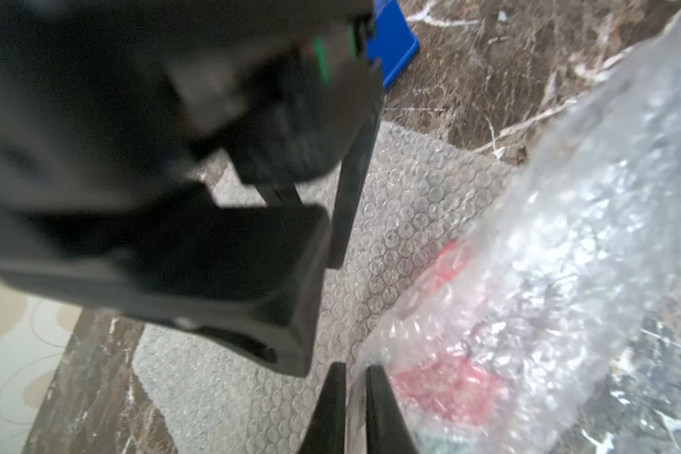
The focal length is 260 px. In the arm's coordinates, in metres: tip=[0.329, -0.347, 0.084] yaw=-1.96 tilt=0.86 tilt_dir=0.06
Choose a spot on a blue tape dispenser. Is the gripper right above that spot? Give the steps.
Blue tape dispenser: at (391, 43)
Where the gripper would land: (409, 349)
Offset right in the picture ~ 0.008 m, after correcting for the viewing angle (in raw pixels, the point is left of the landing spot)
Offset up in the picture ~ 0.187 m
Picture right, in the arm's axes = (cos(yaw), sin(yaw)) = (cos(-1.96), sin(-1.96)) = (-0.379, -0.925)
Picture up, in the arm's axes = (-sin(yaw), cos(yaw)) = (0.925, -0.379)
Move = offset right * picture right + offset up * picture up = 0.008 * (-0.379, -0.925) + 0.187 * (0.925, -0.379) = (0.170, -0.078) m
Goal = tip + move = (0.329, -0.347) + (0.170, -0.078) = (0.499, -0.425) m
Length of the move = sqrt(0.170**2 + (-0.078)**2) = 0.187 m
Lined up (within 0.02 m)? 0.187 >= 0.02, so no
